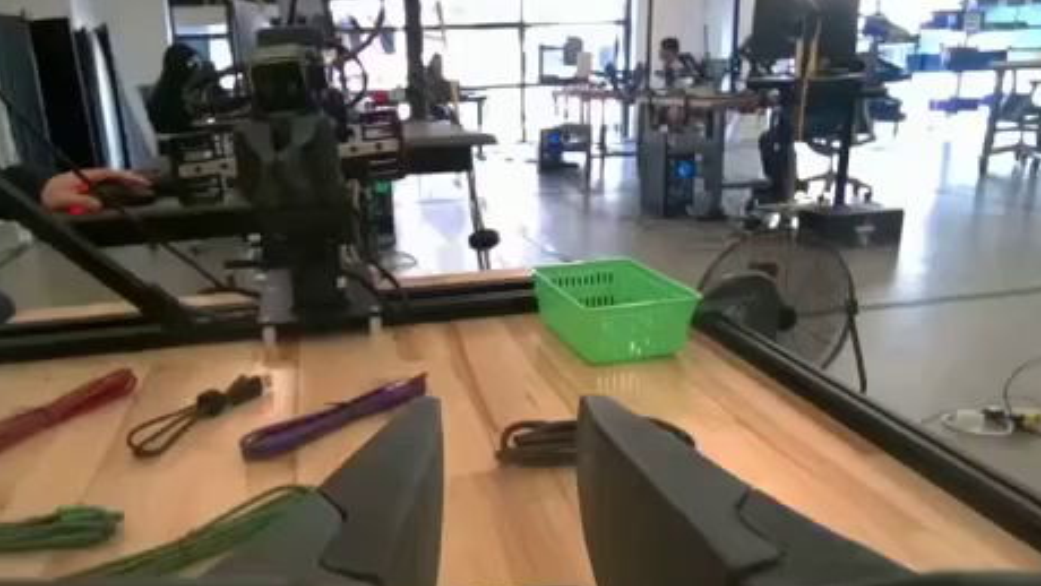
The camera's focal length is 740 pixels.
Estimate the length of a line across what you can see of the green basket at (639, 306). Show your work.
Actual size ≈ 14.8 cm
Opposite edges: (544, 318), (697, 301)
Apparent size = √((697 − 544)² + (318 − 301)²) = 154 px
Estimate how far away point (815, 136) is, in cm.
441.4
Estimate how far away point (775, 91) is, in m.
4.324
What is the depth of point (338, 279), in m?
0.763
